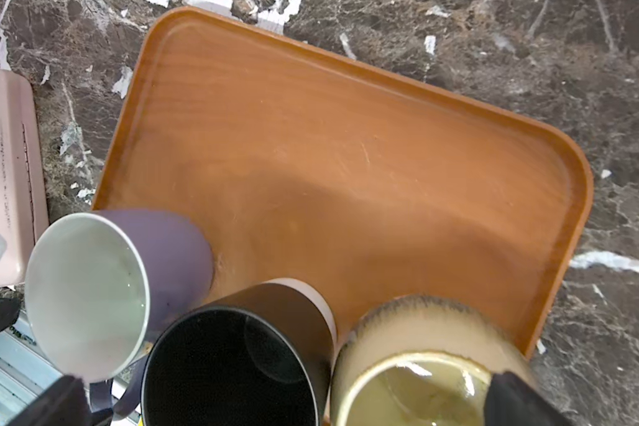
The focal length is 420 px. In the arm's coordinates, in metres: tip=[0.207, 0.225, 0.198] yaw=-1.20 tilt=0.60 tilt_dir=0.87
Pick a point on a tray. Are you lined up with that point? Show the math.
Tray: pixel (335, 147)
Where the gripper would land, going straight down: (369, 258)
Error right in the picture ≈ -0.021 m
Error up in the picture ≈ 0.068 m
Picture right, in the arm's axes = (cos(yaw), sin(yaw)) = (cos(-1.20), sin(-1.20)) = (0.362, -0.932)
Picture up, in the arm's axes = (-sin(yaw), cos(yaw)) = (0.932, 0.362)
Move = error right × picture right + error up × picture up = -0.021 × (0.362, -0.932) + 0.068 × (0.932, 0.362) = (0.056, 0.044) m
Target = tip + move = (0.207, 0.225) + (0.056, 0.044) = (0.263, 0.269) m
Distance to move = √(0.056² + 0.044²) = 0.071 m
Lined up (within 0.02 m)? 0.071 ≥ 0.02, so no
